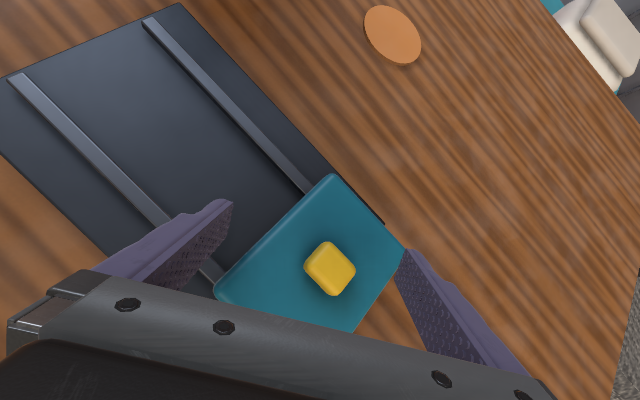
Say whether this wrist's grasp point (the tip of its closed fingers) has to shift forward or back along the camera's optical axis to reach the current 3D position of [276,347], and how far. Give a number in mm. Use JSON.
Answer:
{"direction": "back", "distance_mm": 122}

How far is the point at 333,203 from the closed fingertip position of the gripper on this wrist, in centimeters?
4.0

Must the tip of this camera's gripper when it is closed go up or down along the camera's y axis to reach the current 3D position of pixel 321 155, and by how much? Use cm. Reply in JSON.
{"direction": "up", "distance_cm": 6.9}

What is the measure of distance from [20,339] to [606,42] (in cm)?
122.3

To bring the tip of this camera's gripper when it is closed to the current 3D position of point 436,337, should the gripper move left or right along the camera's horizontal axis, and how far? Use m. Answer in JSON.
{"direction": "right", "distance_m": 0.052}

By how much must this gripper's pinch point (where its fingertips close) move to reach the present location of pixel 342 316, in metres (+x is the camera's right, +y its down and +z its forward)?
(0.017, 0.052, 0.011)

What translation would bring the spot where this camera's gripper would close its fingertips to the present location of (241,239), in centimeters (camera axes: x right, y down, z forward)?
(-6.0, 0.4, 4.5)

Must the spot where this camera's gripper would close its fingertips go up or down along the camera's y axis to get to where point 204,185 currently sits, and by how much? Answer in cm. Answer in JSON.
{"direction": "up", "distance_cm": 3.8}

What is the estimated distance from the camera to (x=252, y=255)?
0.18 metres

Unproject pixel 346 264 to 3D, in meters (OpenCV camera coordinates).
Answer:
(0.017, 0.042, 0.188)

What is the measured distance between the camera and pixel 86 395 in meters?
0.04

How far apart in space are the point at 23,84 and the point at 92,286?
0.21 metres

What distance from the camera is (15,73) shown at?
0.20m

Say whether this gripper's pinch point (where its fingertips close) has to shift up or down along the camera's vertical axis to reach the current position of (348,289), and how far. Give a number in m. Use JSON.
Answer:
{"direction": "down", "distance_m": 0.035}

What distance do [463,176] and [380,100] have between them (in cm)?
13.1

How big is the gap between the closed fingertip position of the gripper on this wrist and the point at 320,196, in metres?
0.04

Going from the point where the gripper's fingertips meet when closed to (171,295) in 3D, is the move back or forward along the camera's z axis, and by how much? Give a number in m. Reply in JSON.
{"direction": "back", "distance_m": 0.116}

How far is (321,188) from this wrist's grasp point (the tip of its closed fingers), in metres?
0.05

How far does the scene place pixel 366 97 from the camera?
31.2 centimetres

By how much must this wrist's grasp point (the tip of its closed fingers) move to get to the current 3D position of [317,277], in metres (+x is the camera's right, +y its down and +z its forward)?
(0.001, 0.022, -0.002)
